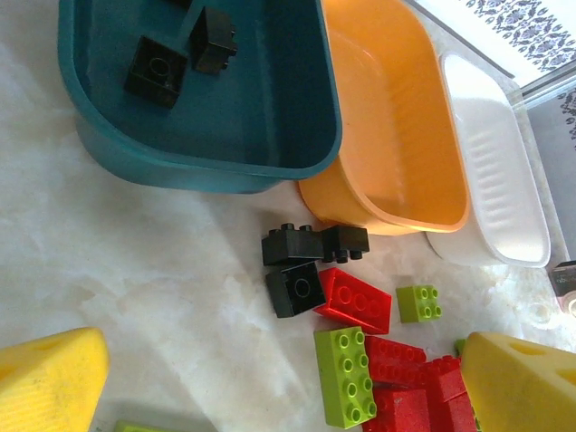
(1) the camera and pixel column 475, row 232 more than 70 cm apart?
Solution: nope
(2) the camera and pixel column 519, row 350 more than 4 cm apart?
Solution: yep
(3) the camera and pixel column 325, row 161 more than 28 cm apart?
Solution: nope
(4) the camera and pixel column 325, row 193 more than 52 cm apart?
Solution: nope
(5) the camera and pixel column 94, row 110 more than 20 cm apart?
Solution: nope
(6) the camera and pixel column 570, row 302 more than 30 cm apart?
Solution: yep
